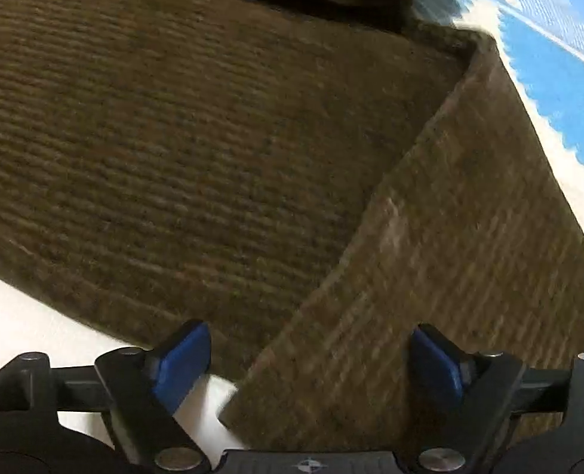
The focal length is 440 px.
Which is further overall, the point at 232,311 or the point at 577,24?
the point at 577,24

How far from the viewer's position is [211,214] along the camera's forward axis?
0.180 m

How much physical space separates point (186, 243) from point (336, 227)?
0.062 metres

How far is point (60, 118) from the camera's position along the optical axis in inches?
7.28

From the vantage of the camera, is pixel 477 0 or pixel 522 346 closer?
pixel 522 346

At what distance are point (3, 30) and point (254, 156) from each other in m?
0.172

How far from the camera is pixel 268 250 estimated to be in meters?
0.177

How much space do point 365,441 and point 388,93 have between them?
169 mm

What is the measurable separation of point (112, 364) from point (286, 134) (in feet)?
0.454

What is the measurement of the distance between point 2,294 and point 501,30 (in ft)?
1.183

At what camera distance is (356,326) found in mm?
153

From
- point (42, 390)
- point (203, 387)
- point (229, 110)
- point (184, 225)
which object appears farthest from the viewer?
point (229, 110)

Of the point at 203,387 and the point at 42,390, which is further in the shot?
the point at 203,387

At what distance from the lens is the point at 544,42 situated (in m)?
0.304

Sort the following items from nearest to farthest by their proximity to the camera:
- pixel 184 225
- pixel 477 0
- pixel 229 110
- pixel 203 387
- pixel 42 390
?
pixel 42 390 → pixel 203 387 → pixel 184 225 → pixel 229 110 → pixel 477 0

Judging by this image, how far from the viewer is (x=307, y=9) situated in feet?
0.785

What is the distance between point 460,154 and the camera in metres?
0.191

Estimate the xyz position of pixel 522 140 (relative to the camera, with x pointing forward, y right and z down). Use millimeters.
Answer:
(210, 120, -50)

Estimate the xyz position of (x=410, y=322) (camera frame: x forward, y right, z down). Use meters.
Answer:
(0.159, 0.043, 0.032)

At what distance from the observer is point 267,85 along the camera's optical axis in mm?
213

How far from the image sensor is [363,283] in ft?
0.521

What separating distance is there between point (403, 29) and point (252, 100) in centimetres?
11.4

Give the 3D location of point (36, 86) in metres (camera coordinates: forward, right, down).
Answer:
(0.190, -0.129, -0.074)
